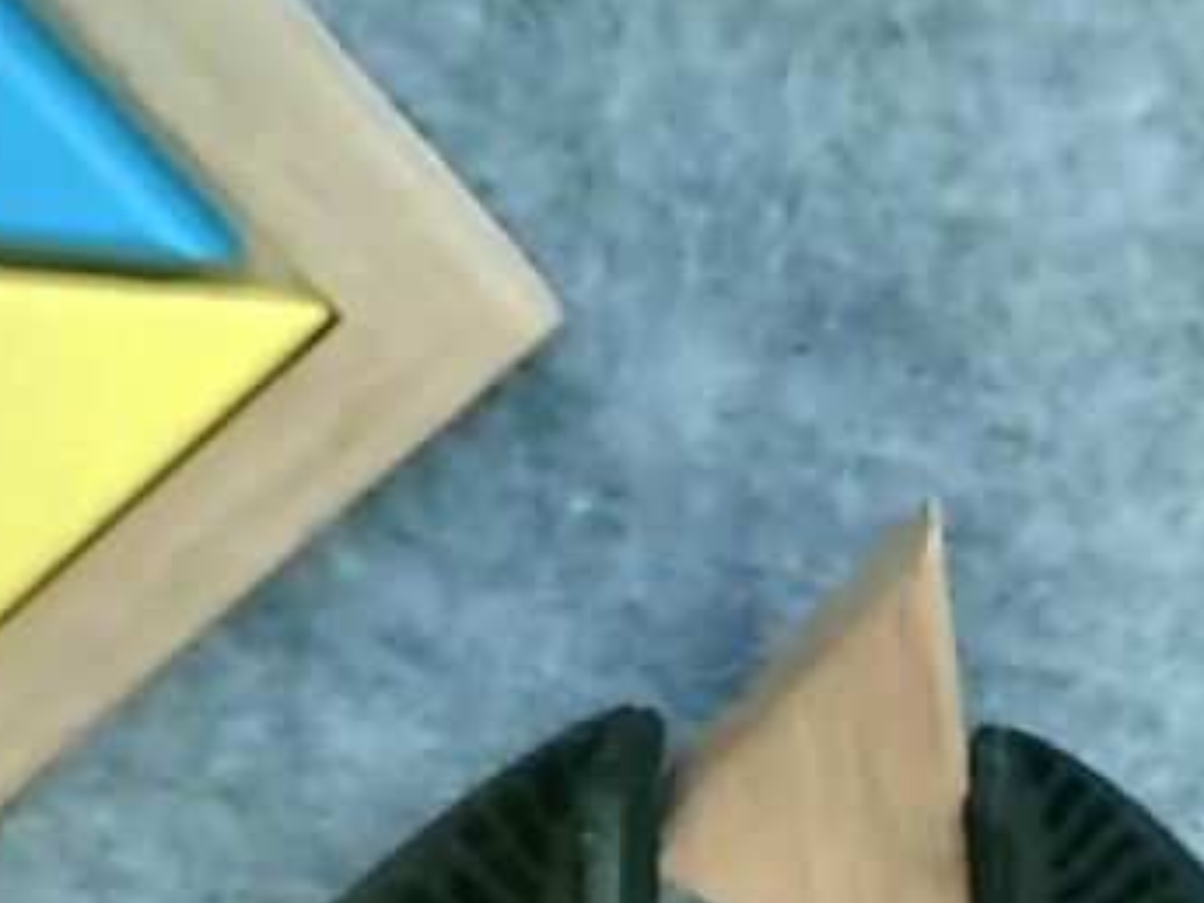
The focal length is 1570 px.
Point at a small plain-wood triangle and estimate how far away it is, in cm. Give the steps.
Pixel: (824, 799)
Edges: (672, 819), (967, 784)
Apparent size = √((967 − 672)² + (819 − 784)²) = 297 px
Real size ≈ 2.1 cm
Distance from the camera = focal length × real size / apparent size = 1570 × 2.1 / 297 = 11.1 cm
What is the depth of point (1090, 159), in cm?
11.3
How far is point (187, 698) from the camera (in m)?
0.12
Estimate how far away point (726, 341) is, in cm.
11.6
